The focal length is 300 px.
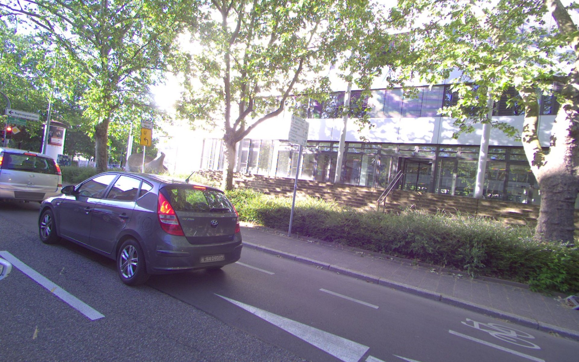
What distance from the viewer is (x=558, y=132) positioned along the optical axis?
678cm

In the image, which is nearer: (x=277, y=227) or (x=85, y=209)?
(x=85, y=209)

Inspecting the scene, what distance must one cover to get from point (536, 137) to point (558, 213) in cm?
201

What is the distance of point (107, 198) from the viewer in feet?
15.0

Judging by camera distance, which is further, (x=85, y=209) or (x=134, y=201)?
(x=85, y=209)

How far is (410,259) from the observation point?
7.70 metres

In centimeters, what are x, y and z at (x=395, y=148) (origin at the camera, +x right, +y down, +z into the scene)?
(894, -332, 2540)

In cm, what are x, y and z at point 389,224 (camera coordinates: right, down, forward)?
(303, 104, 918)

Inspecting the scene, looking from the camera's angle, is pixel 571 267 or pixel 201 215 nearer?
pixel 201 215

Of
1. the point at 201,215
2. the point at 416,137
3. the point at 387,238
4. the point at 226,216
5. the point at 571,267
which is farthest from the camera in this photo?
the point at 416,137

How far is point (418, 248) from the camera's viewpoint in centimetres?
731

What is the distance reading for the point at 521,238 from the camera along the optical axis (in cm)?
656

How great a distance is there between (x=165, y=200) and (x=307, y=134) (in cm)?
598

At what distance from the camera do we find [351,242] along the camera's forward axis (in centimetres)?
856

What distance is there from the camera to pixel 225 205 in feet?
16.4

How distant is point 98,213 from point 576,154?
9.52 metres

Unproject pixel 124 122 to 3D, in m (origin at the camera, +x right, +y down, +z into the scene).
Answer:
(-10.50, -4.01, 18.80)

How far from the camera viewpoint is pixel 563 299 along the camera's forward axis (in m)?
5.94

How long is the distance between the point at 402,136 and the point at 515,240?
1429 cm

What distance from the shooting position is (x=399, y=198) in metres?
15.3

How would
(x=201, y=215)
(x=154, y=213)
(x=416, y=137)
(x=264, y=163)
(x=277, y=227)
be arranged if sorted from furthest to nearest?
(x=264, y=163), (x=416, y=137), (x=277, y=227), (x=201, y=215), (x=154, y=213)

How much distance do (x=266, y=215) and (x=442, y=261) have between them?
546 cm

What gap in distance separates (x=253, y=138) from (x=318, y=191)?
37.7 ft
